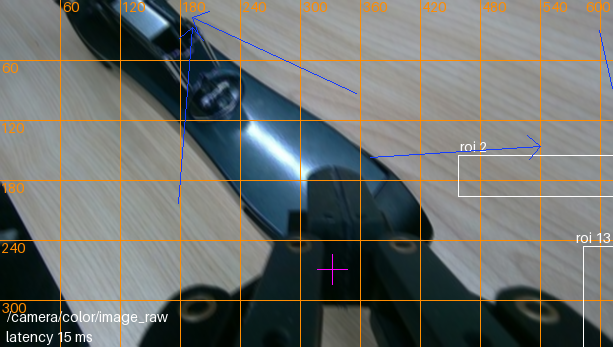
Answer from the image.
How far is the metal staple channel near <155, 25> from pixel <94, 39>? Straight line: 70mm.
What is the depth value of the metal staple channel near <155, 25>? About 130mm from the camera.
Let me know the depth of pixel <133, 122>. It's about 167mm away.
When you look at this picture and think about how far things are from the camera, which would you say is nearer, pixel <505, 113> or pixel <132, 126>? Looks like pixel <505, 113>.
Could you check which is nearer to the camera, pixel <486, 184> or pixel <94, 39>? Looks like pixel <486, 184>.
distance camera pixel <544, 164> That's 125mm.
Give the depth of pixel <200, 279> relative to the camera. It's roughly 126mm from the lens.
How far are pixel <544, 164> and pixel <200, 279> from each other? About 146mm.
